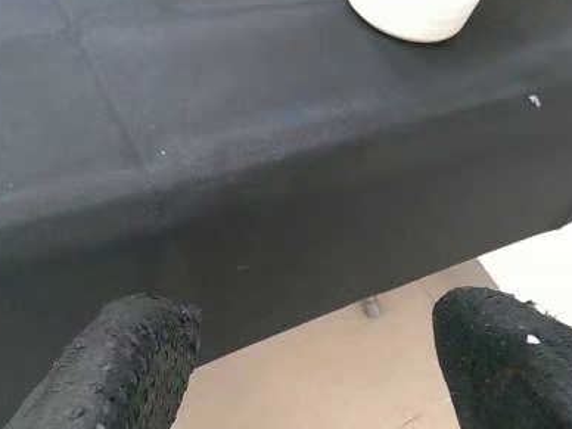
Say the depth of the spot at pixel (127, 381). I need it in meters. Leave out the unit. 0.07
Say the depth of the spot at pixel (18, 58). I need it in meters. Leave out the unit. 0.23
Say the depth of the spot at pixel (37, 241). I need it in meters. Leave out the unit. 0.20
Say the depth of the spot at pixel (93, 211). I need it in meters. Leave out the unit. 0.20
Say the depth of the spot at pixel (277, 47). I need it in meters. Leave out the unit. 0.27
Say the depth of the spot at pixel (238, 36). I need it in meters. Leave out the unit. 0.26
